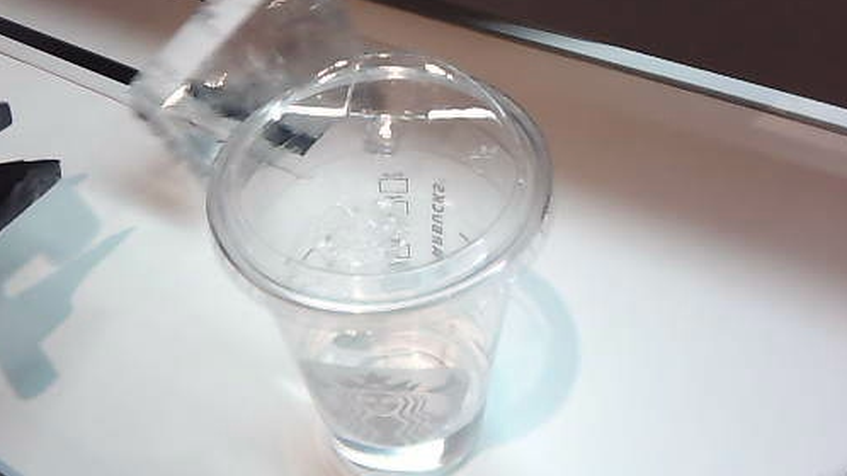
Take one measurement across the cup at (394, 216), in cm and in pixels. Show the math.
Actual size: about 11.2 cm
Opposite edges: (315, 78), (487, 379)
Size in pixels = sqrt((487 - 315)^2 + (379 - 78)^2) = 347 px
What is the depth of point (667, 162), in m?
0.402
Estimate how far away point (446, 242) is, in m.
0.199
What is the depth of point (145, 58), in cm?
50.9
